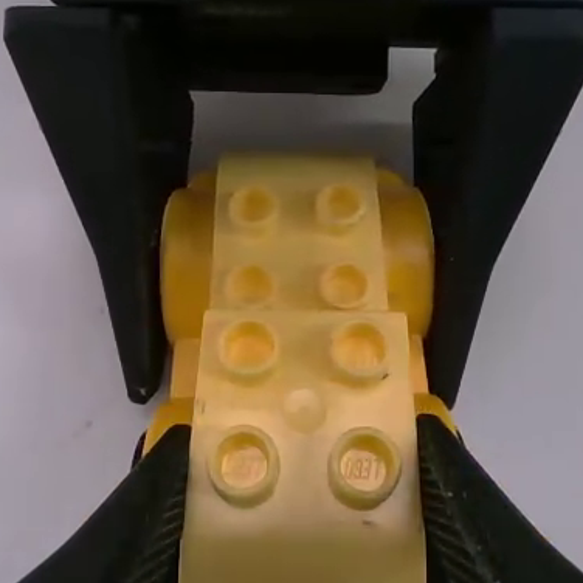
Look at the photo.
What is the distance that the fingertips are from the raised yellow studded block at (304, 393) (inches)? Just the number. 0.6
